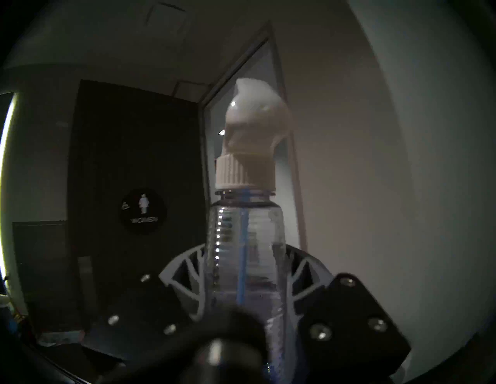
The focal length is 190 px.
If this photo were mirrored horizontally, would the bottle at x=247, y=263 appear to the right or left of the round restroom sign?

Left

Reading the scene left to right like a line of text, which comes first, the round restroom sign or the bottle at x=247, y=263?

The round restroom sign

